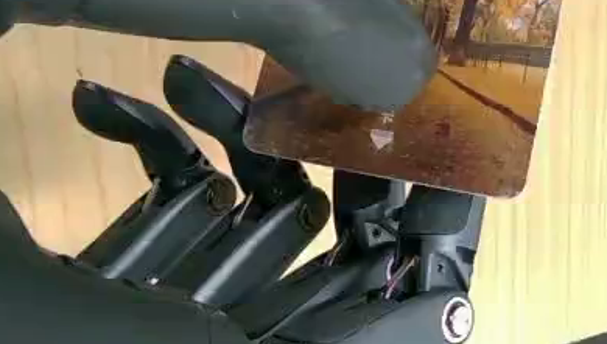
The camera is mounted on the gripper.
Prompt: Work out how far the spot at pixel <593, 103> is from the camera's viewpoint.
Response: Approximately 27.4 cm.

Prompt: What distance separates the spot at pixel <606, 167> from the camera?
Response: Approximately 28.2 cm.

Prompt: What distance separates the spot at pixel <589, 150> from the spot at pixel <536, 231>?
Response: Approximately 4.3 cm.

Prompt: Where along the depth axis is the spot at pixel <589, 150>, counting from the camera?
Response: Approximately 27.7 cm.

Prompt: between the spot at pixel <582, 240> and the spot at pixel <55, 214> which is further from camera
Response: The spot at pixel <582, 240>.

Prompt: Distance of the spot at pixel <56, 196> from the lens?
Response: Approximately 21.9 cm.

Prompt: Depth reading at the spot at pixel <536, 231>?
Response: Approximately 27.4 cm.

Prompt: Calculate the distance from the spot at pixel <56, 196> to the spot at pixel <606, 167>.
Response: Approximately 21.7 cm.

